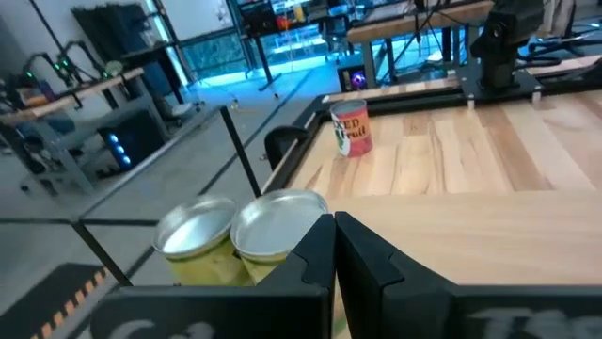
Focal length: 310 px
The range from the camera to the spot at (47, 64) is 330 centimetres.
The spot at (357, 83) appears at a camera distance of 250 centimetres.
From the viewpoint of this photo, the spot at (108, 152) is 314 centimetres away.
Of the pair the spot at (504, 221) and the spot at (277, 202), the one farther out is the spot at (504, 221).
